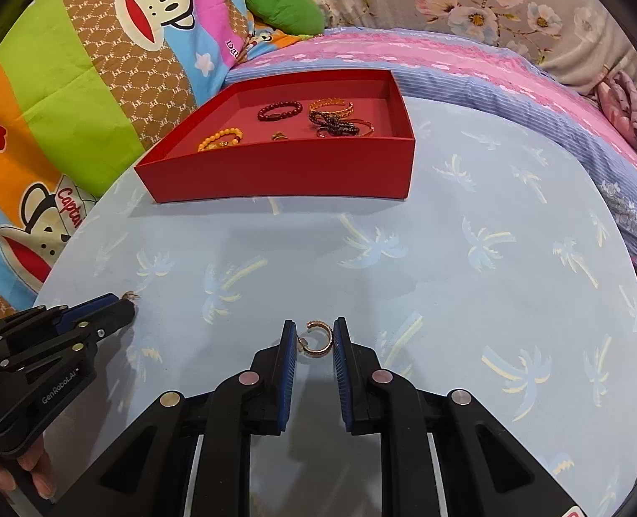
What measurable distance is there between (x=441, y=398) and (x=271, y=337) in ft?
0.31

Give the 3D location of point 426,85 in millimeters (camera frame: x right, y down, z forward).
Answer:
(179, -288, 334)

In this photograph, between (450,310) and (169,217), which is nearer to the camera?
(450,310)

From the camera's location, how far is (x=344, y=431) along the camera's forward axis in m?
0.10

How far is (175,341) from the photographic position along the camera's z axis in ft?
0.45

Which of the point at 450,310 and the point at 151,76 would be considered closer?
the point at 450,310

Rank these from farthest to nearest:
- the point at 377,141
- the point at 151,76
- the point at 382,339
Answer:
the point at 151,76 → the point at 377,141 → the point at 382,339

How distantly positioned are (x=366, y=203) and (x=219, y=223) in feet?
0.37

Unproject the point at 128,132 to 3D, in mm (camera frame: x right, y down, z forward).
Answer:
(-299, -203, 293)

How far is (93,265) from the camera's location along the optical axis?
19.1 cm

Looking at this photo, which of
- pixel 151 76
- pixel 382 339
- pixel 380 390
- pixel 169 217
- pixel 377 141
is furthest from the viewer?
pixel 151 76

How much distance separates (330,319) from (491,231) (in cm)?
13.2

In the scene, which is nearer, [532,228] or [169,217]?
[532,228]

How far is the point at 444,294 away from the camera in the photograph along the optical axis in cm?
13.6

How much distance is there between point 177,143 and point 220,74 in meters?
0.33

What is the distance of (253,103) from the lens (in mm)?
350

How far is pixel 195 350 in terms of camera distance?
13.4 cm

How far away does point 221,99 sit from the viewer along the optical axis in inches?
11.97

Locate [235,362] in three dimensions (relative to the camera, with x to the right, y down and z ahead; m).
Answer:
(-0.045, 0.056, 0.128)

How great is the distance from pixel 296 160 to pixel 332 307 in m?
0.10

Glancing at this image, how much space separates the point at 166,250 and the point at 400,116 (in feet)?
0.76

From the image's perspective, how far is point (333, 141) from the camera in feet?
0.50

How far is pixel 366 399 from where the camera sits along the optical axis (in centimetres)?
6.9
